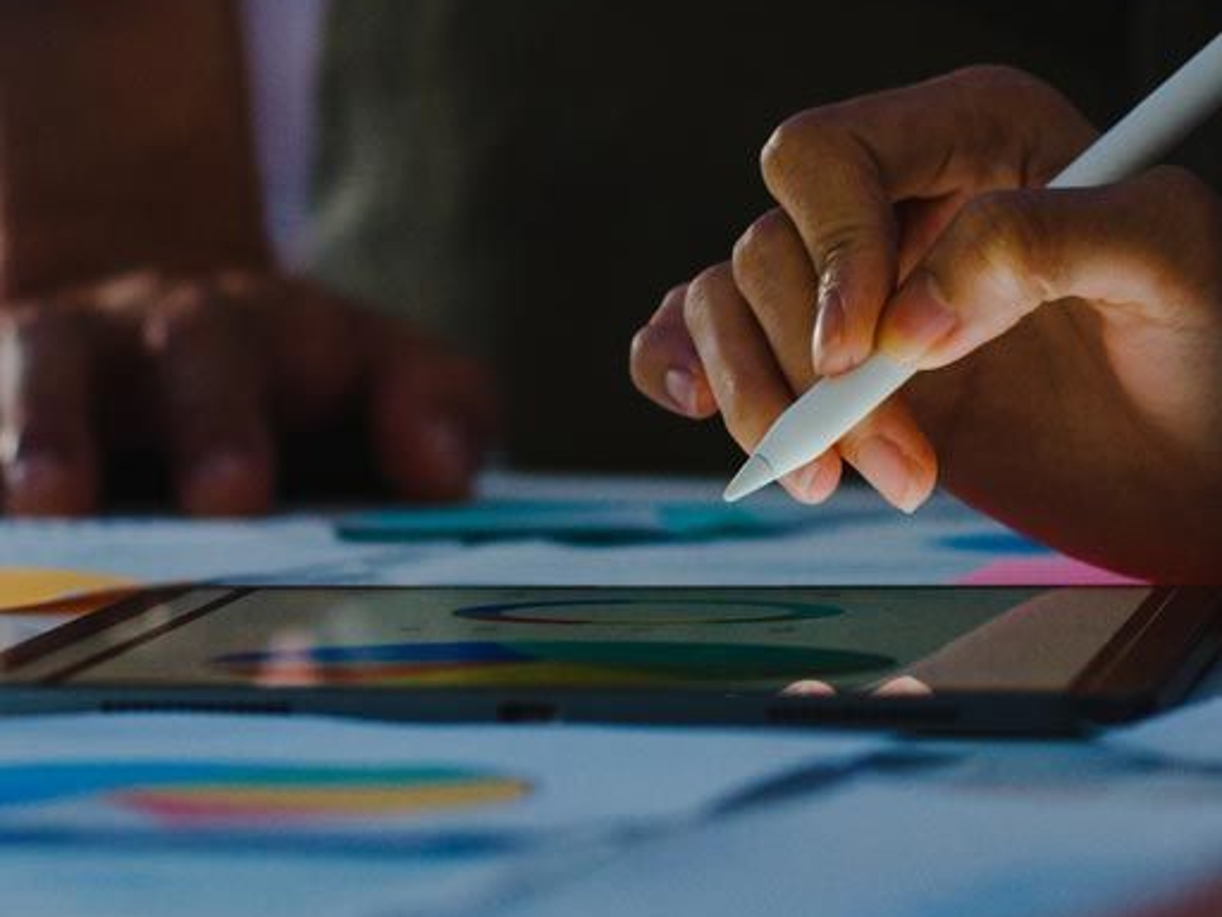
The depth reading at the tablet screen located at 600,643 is 71 centimetres.
